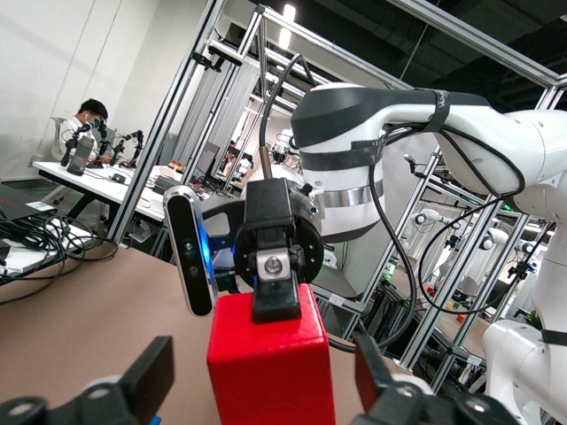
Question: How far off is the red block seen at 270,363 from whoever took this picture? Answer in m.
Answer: 0.163 m

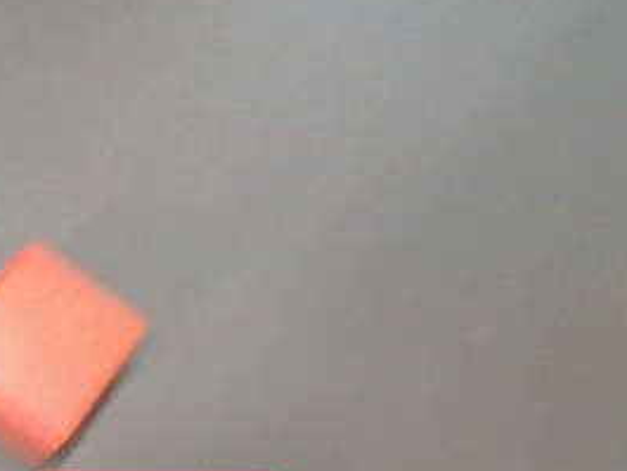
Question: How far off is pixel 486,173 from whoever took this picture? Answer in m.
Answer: 0.453 m

